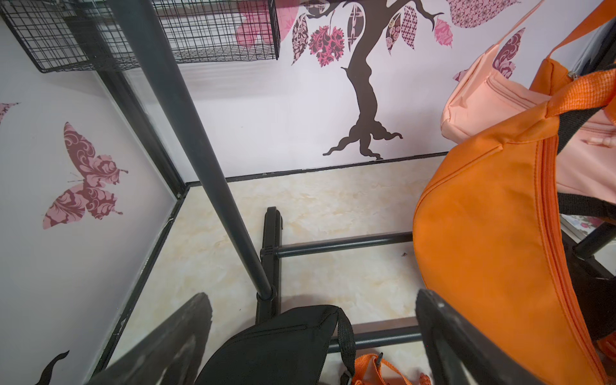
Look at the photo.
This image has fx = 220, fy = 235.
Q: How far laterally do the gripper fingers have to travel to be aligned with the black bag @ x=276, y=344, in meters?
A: left: 0.047
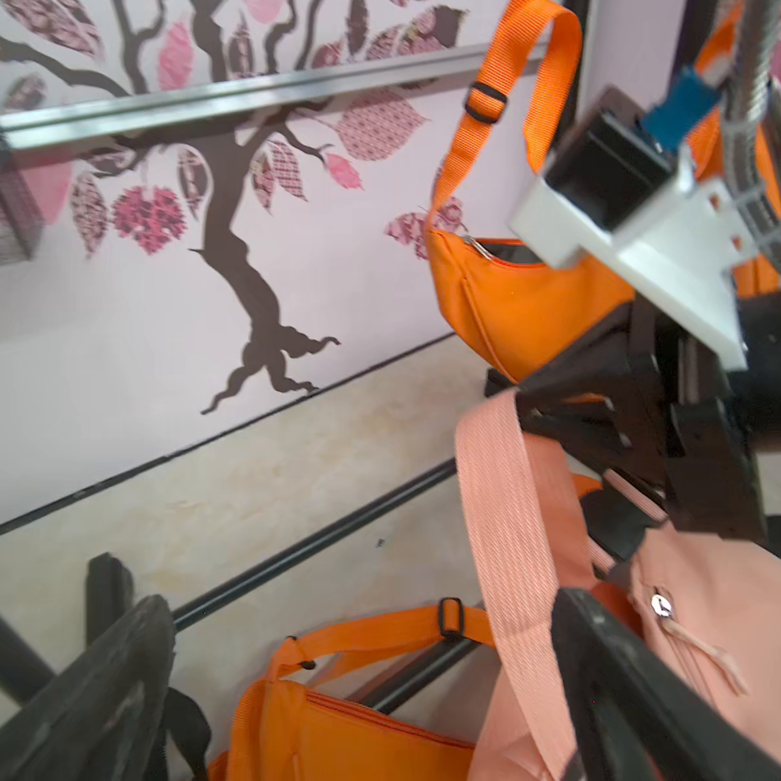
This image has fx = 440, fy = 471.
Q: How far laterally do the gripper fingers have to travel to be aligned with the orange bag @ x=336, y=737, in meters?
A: left: 0.014
